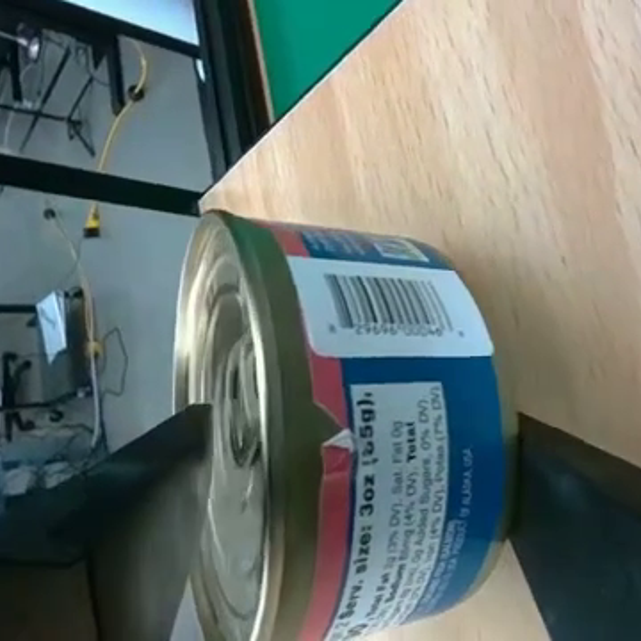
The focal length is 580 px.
the blue-and-red labelled tin located at (344, 447) depth estimate (cm): 8.4
fingertip-to-blue-and-red labelled tin located at (344, 447) lateral offset (cm; positive means left): 0.4
